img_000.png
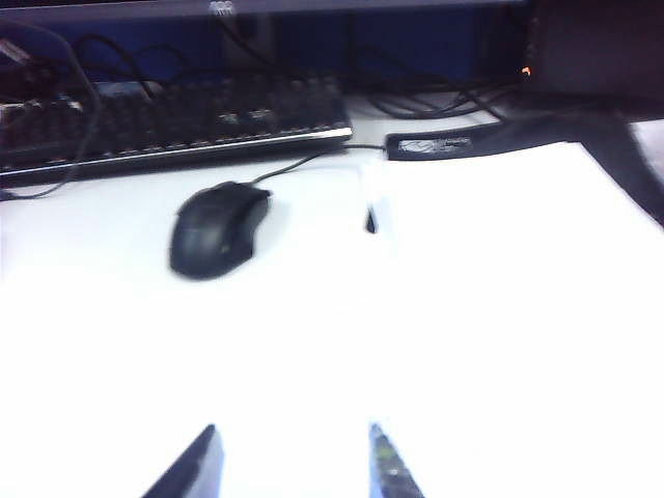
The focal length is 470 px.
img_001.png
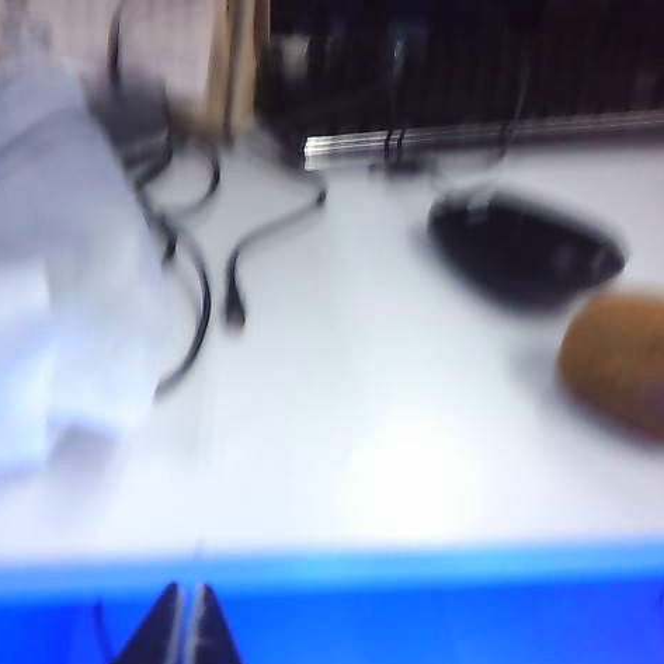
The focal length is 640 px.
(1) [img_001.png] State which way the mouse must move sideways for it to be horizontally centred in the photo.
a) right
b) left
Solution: b)
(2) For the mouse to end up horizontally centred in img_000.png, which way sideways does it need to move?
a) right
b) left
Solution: a)
